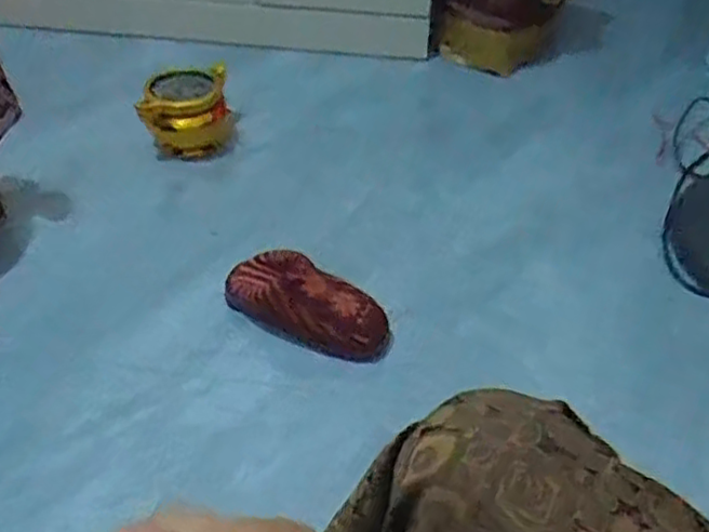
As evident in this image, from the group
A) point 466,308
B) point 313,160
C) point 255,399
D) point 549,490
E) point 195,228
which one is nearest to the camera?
point 549,490

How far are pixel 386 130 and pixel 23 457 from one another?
0.920 meters

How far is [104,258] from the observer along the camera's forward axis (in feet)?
3.978

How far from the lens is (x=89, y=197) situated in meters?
1.331

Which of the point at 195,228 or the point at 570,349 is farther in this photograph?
the point at 195,228

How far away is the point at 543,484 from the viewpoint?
0.351 m

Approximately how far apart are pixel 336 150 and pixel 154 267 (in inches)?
18.40

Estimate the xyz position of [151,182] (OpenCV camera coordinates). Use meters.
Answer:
(-0.376, -0.155, 1.377)

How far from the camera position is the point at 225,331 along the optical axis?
1043mm

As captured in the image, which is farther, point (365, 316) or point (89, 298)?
point (89, 298)

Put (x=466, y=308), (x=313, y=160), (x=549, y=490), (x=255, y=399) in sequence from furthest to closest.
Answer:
(x=313, y=160)
(x=466, y=308)
(x=255, y=399)
(x=549, y=490)

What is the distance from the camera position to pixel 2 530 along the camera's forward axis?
32.93 inches

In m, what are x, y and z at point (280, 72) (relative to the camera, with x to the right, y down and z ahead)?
(-0.155, -0.404, 1.553)

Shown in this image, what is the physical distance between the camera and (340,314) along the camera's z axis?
0.976 m

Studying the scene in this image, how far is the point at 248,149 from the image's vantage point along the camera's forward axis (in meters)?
1.447

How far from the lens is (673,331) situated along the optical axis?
1.063 m

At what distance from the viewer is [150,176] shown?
1383 mm

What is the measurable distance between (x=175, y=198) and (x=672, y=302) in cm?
85.2

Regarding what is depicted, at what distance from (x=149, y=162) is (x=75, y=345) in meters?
0.460

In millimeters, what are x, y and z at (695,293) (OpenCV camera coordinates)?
(490, 40, 1066)

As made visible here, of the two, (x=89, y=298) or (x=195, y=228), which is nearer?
(x=89, y=298)

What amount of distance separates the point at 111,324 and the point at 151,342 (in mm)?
85

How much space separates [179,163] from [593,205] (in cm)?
75.3
